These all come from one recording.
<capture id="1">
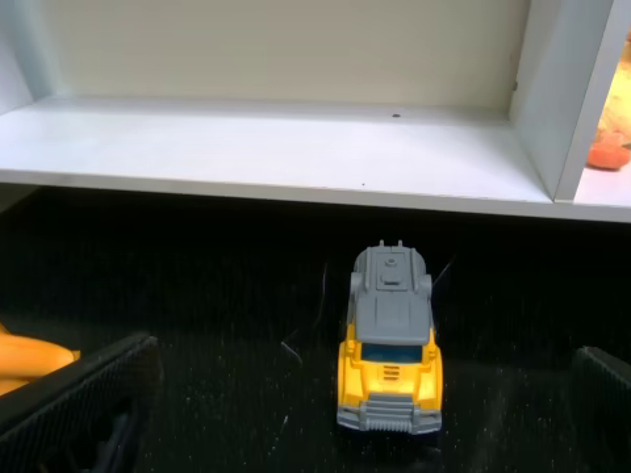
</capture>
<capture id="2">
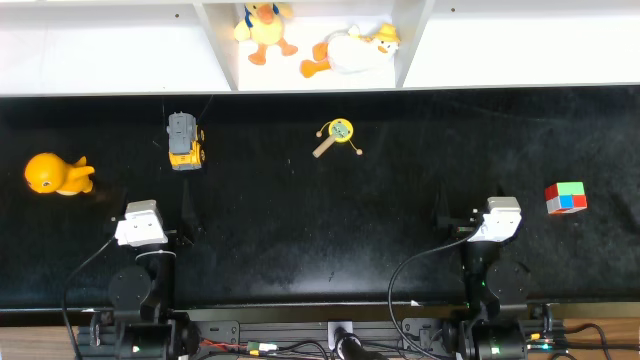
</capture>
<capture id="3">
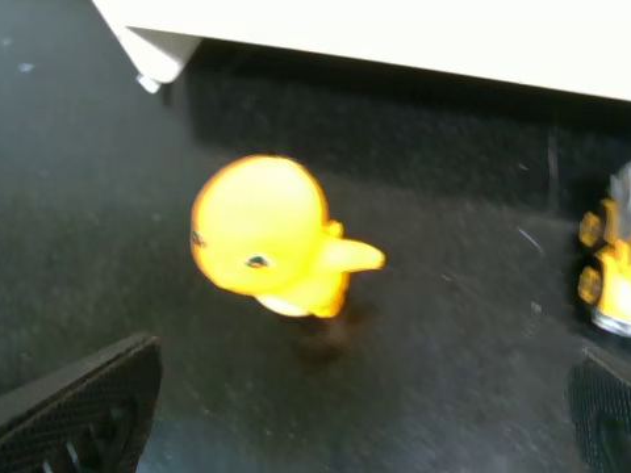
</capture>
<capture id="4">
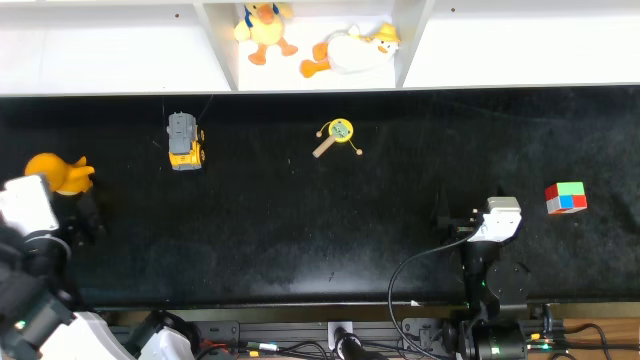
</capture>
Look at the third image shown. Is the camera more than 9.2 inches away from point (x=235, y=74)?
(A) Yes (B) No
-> (A)
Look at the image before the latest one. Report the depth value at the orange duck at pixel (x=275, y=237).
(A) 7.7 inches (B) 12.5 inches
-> (A)
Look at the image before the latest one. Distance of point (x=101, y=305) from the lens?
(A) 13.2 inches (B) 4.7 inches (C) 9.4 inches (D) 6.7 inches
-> (A)
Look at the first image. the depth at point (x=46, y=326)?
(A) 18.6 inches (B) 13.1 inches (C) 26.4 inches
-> (B)
